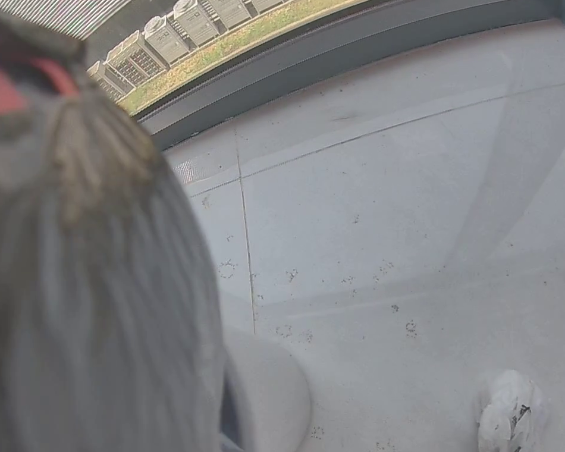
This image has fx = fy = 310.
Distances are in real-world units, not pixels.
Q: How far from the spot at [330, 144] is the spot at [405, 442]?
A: Just about 40.4 centimeters.
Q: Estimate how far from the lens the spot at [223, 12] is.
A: Depth: 47.6 centimeters.
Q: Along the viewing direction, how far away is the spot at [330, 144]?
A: I'd estimate 48.3 centimeters.
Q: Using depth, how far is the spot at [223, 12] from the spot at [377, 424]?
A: Looks like 63.6 centimeters.
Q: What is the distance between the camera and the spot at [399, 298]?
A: About 36.9 centimeters from the camera.
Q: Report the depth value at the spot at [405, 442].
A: Depth: 30.1 centimeters.
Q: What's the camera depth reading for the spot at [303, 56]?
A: The camera is 50.2 centimeters from the spot at [303, 56].
